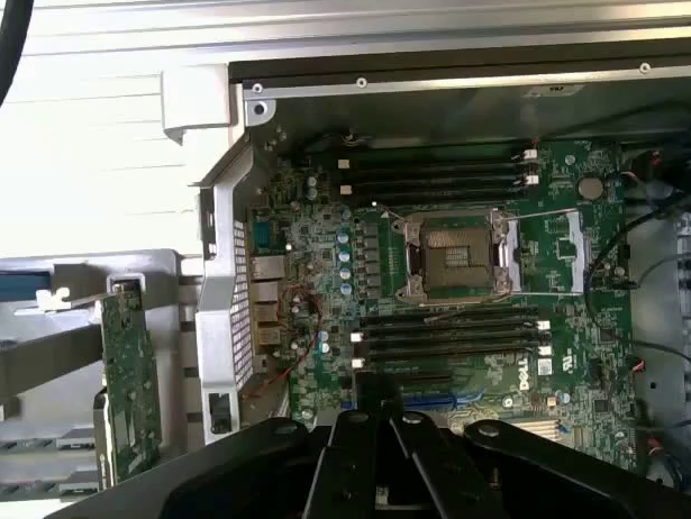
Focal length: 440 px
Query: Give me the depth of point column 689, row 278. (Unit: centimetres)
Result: Point column 689, row 278 sits about 36.6 centimetres away.
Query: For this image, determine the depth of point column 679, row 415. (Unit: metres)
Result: The camera is 0.368 metres from point column 679, row 415.
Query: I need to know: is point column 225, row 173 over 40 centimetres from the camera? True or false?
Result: False
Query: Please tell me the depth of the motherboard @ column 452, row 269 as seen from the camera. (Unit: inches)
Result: Roughly 14.4 inches from the viewpoint.
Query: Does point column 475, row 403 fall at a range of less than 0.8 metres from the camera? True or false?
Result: True
